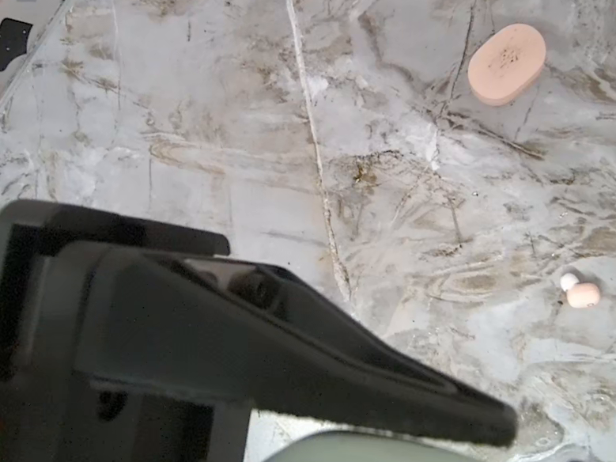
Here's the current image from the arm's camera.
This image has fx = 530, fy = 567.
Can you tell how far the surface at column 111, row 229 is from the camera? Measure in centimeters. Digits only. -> 12.6
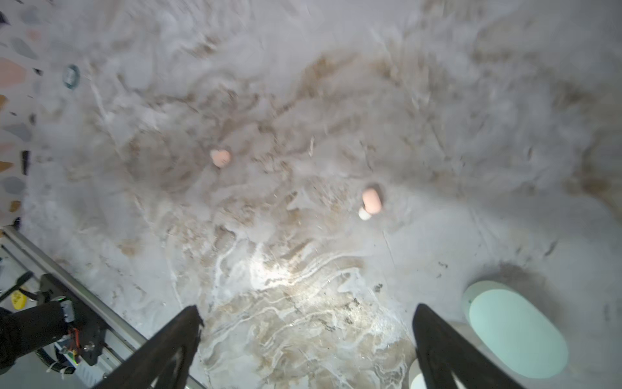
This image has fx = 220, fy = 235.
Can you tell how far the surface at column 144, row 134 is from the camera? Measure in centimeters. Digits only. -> 32.6
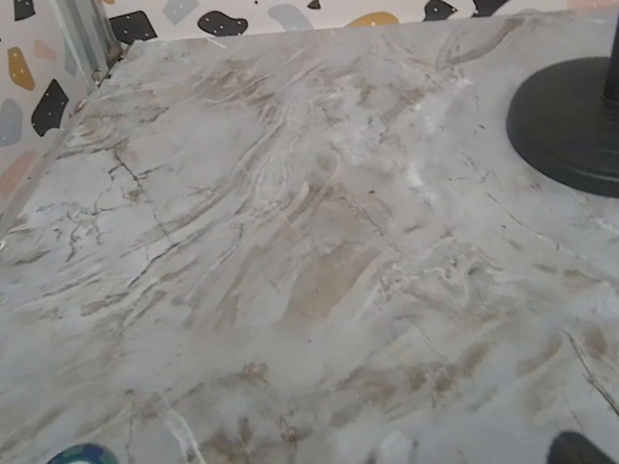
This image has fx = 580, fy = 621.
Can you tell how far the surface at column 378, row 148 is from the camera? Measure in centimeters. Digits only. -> 37.5
